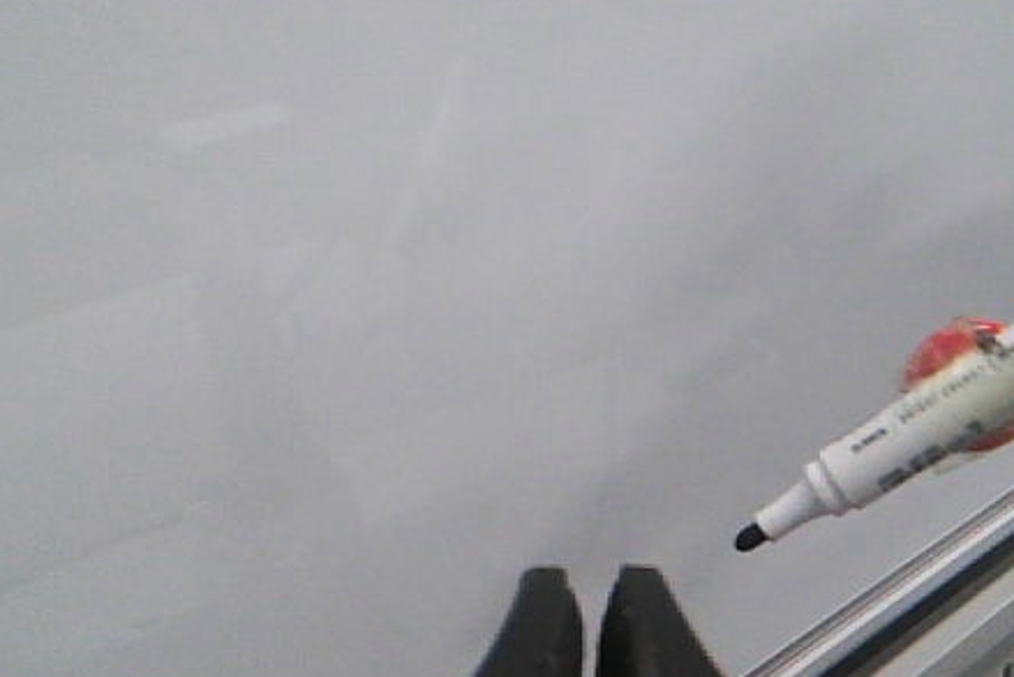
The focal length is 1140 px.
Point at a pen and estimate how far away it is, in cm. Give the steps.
Location: (996, 382)
Endpoints: (951, 363), (998, 429)
Span in the image = √((998 − 951)² + (429 − 363)²) = 81 px
True span ≈ 1.6 cm
Distance from the camera = focal length × true span / span in the image = 1140 × 1.6 / 81 = 22.5 cm
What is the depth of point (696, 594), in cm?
37.2
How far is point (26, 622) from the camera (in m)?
0.236
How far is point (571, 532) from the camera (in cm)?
32.8
